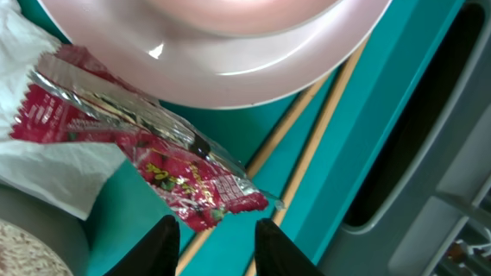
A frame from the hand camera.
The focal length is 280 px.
Give the straight-line distance between the small red printed snack wrapper at pixel (140, 152) and the tool tip. Answer in millimetres. Return JSON. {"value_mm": 68}
Where is the teal serving tray at pixel (375, 104) left-right relative to the gripper fingers, and how far (millimetres)? Return JSON. Count right as positive. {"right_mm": 101}
Tell me the distance between the camera and the teal serving tray at pixel (375, 104). Answer in millimetres. Return JSON. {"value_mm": 178}
